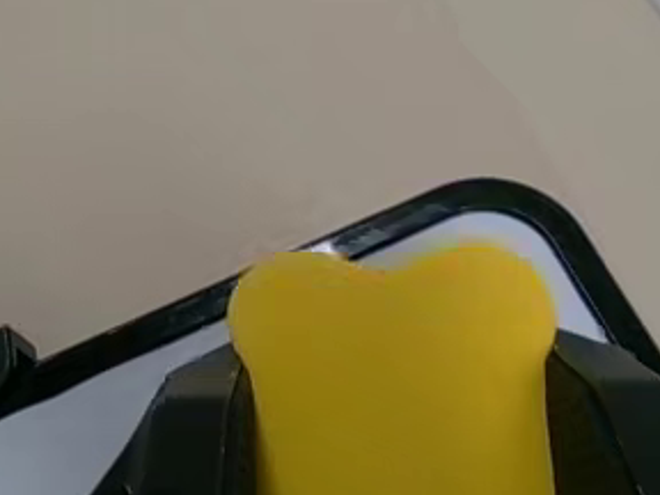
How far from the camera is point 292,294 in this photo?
0.313 feet

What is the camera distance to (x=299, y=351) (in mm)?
93

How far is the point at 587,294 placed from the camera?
0.126 m

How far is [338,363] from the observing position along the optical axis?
9.2cm

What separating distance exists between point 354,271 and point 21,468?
58mm

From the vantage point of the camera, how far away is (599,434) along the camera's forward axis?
0.076 metres

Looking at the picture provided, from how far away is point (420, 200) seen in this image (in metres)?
0.137

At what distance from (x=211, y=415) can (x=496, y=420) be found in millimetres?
28

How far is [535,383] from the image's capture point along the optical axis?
91 millimetres

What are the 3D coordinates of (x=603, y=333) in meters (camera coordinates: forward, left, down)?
(0.122, -0.037, 0.012)

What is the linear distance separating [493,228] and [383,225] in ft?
0.053

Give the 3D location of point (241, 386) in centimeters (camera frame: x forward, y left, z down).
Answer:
(8.8, 0.9, 1.4)

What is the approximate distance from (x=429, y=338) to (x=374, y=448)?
0.50 inches

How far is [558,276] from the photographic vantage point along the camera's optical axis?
0.127 m

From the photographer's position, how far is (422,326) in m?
0.093

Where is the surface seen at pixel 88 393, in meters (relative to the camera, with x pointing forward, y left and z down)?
(0.126, 0.034, 0.021)
